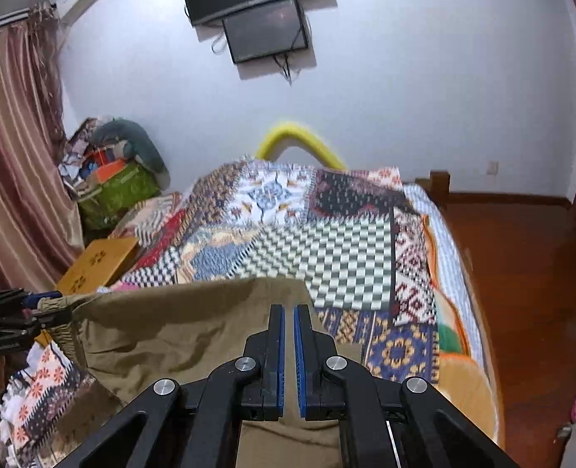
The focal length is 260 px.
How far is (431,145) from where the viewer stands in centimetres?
124.5

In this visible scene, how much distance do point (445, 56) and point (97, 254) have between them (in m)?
1.852

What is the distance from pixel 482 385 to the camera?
8.39 inches

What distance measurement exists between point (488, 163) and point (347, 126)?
0.924 metres

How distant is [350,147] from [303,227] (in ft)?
3.325

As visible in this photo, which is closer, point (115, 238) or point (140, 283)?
point (140, 283)

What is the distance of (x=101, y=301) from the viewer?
8.61 inches

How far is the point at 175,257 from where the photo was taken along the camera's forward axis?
0.547 metres

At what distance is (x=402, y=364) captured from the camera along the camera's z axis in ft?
0.839

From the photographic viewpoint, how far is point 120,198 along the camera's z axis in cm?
137.1

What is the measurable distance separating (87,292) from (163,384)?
32.94 inches

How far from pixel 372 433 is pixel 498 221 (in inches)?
67.88

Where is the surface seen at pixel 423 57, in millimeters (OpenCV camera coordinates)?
(687, -913, 953)

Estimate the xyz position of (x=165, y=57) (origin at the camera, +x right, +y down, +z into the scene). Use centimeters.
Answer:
(-73.1, -109.0, 116.7)

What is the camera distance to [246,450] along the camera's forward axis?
7.87 inches

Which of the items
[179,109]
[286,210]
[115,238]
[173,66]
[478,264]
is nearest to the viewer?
[286,210]

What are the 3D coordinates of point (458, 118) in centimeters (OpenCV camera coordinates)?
(94.4, -65.8, 109.5)

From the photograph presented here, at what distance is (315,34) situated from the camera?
1010mm

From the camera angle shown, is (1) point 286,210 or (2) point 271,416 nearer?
(2) point 271,416

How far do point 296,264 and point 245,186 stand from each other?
0.303m

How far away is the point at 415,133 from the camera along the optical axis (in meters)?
1.228

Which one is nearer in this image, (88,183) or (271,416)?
(271,416)

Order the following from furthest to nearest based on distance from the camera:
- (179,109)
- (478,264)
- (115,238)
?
(179,109)
(478,264)
(115,238)
